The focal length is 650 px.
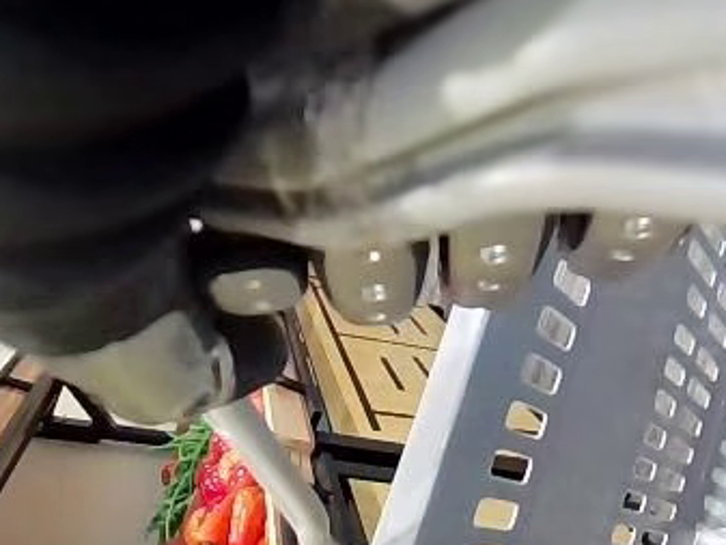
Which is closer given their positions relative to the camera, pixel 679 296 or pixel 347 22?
pixel 347 22

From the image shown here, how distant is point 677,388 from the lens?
0.795 feet

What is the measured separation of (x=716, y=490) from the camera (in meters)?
0.252

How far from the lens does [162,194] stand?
64 mm

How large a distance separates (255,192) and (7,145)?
0.026 metres

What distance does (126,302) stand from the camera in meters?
0.072

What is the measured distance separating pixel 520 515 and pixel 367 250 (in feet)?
0.436

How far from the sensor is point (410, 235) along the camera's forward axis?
0.243 ft

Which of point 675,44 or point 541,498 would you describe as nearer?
point 675,44

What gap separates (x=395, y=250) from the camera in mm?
80

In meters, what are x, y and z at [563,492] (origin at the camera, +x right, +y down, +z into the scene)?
(0.064, 0.070, 0.200)

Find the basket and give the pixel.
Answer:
[567,522]

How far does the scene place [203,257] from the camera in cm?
8.3

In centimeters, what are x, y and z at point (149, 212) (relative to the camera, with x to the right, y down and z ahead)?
(-2.1, -0.6, 6.5)

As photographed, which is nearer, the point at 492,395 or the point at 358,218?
the point at 358,218

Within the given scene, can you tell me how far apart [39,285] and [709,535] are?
270 millimetres

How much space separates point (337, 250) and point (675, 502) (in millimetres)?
233

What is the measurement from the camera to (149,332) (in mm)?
78
